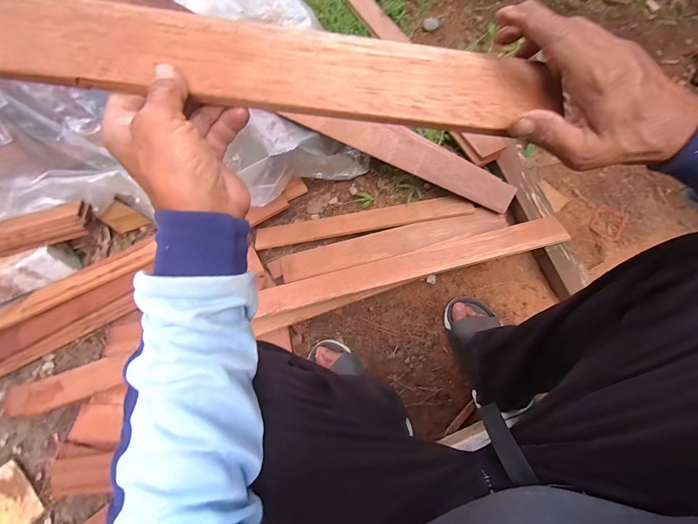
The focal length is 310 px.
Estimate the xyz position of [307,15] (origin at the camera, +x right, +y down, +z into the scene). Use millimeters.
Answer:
(-111, -653, 828)

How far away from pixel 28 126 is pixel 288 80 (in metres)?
0.860

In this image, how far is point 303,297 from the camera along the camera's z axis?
2.191 feet

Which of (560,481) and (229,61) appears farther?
(560,481)

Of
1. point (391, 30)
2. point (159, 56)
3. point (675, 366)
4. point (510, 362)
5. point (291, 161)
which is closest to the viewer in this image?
point (159, 56)

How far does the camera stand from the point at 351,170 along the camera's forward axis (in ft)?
2.608

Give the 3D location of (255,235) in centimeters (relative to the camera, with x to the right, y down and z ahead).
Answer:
(-23.3, -6.6, 78.1)

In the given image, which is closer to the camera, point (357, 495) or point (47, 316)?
point (357, 495)

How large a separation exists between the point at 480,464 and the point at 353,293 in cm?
38.1

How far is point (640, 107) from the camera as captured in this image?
20.4cm

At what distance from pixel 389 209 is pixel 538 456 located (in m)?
0.568

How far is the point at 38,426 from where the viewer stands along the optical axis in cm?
67.2

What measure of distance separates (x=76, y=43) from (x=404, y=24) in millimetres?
1053

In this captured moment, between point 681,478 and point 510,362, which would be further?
point 510,362

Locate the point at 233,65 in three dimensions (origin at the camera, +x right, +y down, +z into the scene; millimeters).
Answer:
(-83, -142, 225)

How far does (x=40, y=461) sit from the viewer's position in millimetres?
639

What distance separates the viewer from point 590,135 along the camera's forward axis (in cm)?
21.7

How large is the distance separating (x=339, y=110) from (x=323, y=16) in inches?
42.11

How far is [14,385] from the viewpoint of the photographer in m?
0.694

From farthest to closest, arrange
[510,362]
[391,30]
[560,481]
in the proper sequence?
[391,30]
[510,362]
[560,481]

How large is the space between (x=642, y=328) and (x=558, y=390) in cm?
11.1

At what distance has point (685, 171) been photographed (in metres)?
0.214

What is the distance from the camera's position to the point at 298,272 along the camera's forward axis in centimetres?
71.7
